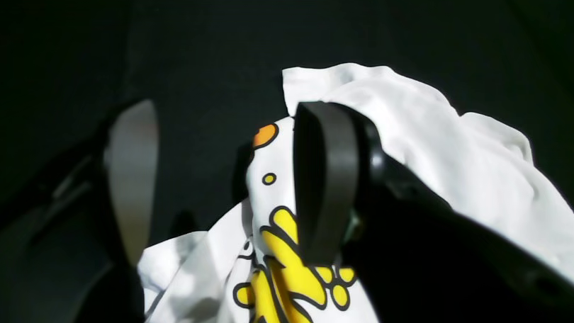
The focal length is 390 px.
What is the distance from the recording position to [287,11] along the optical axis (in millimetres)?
452

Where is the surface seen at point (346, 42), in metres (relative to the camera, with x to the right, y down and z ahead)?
(0.062, -0.130, 0.432)

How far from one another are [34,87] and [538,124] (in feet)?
1.596

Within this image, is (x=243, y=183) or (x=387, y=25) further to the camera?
(x=387, y=25)

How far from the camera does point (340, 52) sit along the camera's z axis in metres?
0.423

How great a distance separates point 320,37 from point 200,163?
20.5 centimetres

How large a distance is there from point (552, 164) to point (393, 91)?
0.492 feet

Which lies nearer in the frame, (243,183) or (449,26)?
(243,183)

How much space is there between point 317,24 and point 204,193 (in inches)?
9.63

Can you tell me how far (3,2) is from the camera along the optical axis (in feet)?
1.341

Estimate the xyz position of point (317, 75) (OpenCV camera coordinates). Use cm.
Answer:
(2.8, -8.4, 38.4)

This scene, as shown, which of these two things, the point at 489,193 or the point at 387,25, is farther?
the point at 387,25

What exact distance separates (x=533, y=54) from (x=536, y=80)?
0.040 meters

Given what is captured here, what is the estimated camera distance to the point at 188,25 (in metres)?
0.425

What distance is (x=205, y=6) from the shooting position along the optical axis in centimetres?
44.3

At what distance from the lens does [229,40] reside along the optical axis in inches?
16.44

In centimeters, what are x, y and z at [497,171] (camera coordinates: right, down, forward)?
(16.9, 0.8, 33.8)

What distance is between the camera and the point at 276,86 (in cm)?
38.8

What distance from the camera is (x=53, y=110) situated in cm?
34.3

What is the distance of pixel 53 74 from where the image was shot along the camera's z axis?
1.201ft

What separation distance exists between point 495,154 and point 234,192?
0.736ft
